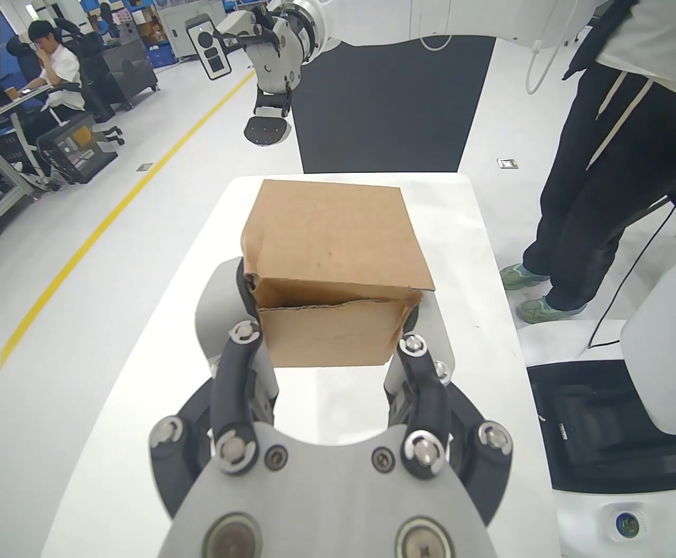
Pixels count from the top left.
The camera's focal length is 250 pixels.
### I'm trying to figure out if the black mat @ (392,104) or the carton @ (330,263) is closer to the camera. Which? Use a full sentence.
Of the black mat @ (392,104) and the carton @ (330,263), the one in front from the camera's view is the carton.

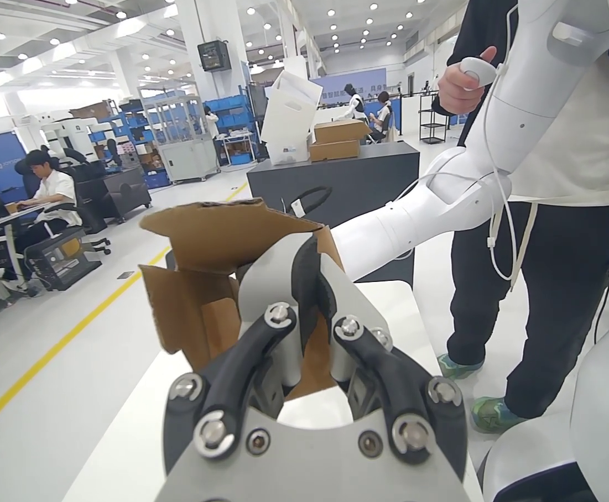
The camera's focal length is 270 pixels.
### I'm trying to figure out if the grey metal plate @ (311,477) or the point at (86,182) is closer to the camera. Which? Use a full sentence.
Of the grey metal plate @ (311,477) and the point at (86,182), the one in front from the camera's view is the grey metal plate @ (311,477).

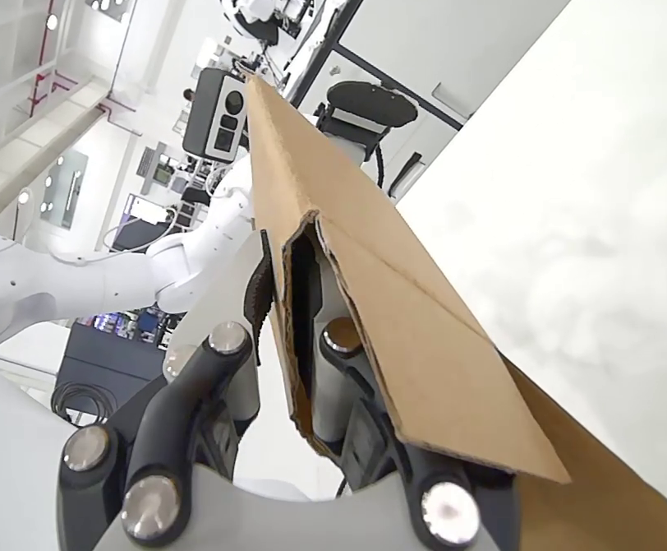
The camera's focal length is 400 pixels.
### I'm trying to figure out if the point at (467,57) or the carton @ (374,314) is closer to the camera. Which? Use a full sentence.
Of the point at (467,57) and the carton @ (374,314), the one in front from the camera's view is the carton @ (374,314).

